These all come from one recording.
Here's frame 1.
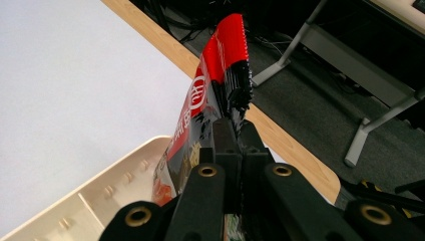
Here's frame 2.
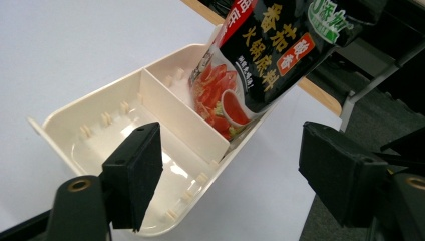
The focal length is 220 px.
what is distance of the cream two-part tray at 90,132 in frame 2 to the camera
~23.6 centimeters.
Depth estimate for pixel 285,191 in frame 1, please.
~6.0 centimeters.
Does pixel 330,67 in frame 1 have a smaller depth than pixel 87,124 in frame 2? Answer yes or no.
No.
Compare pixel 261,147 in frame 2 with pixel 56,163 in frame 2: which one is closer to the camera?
Pixel 56,163 in frame 2.
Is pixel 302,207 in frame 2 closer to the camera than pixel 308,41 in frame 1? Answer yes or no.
Yes.
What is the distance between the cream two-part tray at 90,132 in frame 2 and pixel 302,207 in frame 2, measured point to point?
~26.9 centimeters.
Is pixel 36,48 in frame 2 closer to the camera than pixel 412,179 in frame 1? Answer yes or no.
Yes.
